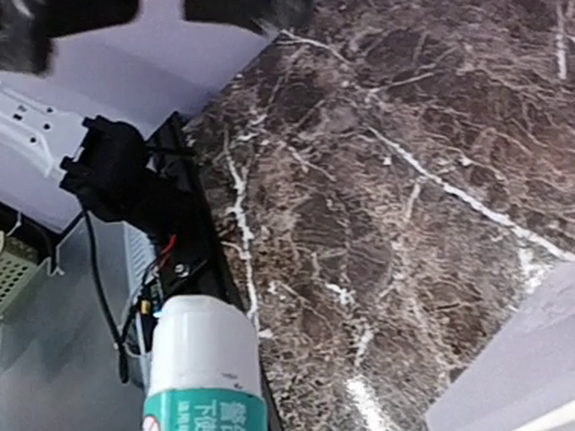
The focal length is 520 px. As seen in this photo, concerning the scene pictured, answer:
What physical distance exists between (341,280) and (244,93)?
1.061 feet

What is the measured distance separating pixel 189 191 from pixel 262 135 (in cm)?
10.3

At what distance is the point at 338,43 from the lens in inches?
21.80

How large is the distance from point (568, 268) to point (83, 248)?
2.031 ft

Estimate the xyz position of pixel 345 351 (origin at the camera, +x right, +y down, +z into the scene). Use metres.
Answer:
(0.042, 0.094, 0.354)

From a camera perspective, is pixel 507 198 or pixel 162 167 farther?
pixel 162 167

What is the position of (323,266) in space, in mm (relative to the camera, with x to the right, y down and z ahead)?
(28, 40, 408)

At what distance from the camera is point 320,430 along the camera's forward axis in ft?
1.089

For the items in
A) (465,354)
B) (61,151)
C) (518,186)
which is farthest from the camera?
(61,151)

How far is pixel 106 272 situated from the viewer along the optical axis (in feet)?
2.011

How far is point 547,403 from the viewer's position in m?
0.252

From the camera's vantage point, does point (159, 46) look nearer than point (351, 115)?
No

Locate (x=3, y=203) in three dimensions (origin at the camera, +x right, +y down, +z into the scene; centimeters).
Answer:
(-42.8, -2.5, 70.6)

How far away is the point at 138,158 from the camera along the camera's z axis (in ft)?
1.595

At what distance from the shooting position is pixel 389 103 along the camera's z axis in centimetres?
45.5

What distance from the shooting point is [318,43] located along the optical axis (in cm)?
58.0

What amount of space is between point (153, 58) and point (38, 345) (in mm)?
430

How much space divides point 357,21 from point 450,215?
11.32 inches

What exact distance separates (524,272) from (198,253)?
0.309 meters

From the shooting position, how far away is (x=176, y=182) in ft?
1.970

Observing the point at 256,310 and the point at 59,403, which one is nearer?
the point at 256,310

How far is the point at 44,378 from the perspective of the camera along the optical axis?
0.591 m

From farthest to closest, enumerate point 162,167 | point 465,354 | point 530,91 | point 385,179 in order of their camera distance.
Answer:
point 162,167, point 385,179, point 530,91, point 465,354
